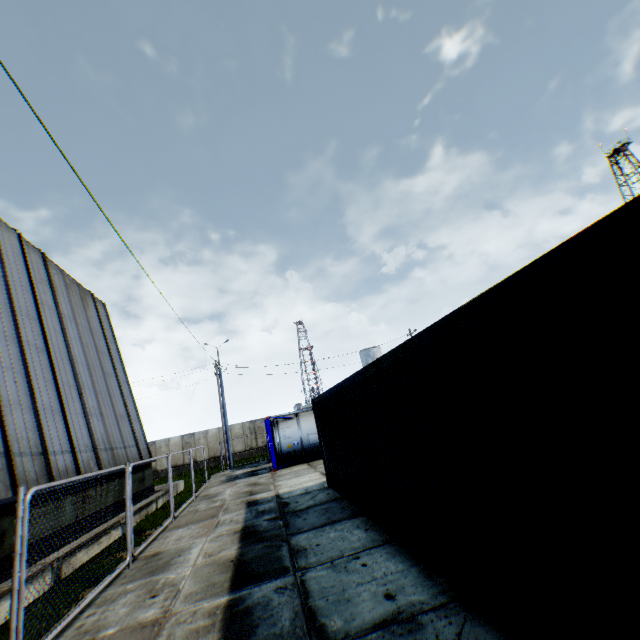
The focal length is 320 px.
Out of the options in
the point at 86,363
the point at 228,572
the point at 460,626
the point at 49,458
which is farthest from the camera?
the point at 86,363

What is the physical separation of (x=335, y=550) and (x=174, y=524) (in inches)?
291

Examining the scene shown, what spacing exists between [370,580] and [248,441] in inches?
1248

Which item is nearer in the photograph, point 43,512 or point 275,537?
point 275,537

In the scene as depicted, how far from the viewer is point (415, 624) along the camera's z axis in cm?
341

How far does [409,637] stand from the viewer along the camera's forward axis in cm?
325

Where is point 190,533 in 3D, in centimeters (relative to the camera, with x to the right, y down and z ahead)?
(-363, 598, 896)

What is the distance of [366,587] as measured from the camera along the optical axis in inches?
170

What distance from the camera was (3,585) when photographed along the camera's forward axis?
6.19 meters

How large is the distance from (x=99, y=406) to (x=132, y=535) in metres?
7.86

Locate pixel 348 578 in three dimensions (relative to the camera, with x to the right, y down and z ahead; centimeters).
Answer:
(42, 376, 466)

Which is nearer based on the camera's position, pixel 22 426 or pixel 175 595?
pixel 175 595

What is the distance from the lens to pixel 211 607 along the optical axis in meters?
4.69

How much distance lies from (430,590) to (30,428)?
10.7 metres

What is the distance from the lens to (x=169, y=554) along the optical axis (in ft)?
24.7

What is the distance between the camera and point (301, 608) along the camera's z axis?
416 centimetres

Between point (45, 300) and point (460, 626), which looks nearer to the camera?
point (460, 626)

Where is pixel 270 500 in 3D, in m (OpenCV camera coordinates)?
(-1.69, 6.16, 10.92)

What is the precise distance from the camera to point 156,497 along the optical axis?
14445 millimetres

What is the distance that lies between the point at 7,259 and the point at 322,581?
45.3 feet

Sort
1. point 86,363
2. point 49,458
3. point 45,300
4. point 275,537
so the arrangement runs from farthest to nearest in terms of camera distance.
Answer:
point 86,363
point 45,300
point 49,458
point 275,537

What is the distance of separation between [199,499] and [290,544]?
975 cm

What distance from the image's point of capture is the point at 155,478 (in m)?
31.2
